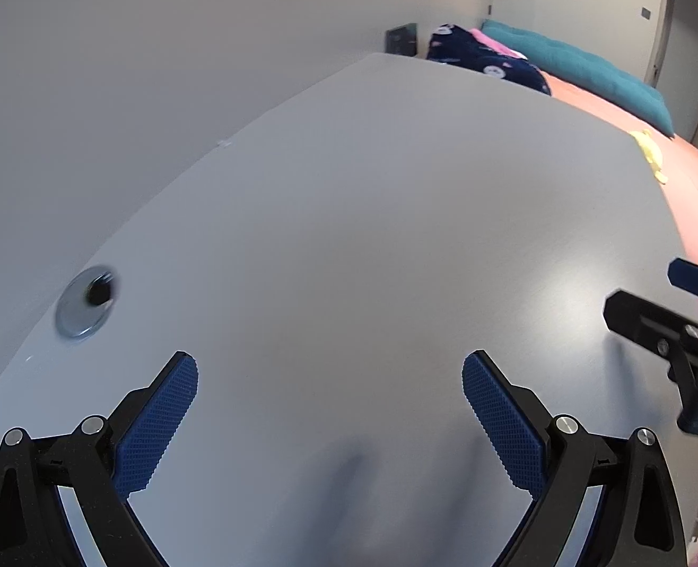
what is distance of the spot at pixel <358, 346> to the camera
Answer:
Looking through the camera, the spot at pixel <358, 346> is about 16.3 centimeters away.
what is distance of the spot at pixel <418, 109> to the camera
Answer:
Looking through the camera, the spot at pixel <418, 109> is about 32.6 centimeters away.
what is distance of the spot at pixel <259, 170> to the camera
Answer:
Looking through the camera, the spot at pixel <259, 170> is about 25.5 centimeters away.
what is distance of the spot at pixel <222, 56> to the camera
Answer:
Looking through the camera, the spot at pixel <222, 56> is about 23.9 centimeters away.
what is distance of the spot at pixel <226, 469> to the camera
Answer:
Looking through the camera, the spot at pixel <226, 469> is about 12.5 centimeters away.
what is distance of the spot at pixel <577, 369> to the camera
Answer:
Looking through the camera, the spot at pixel <577, 369> is about 14.9 centimeters away.
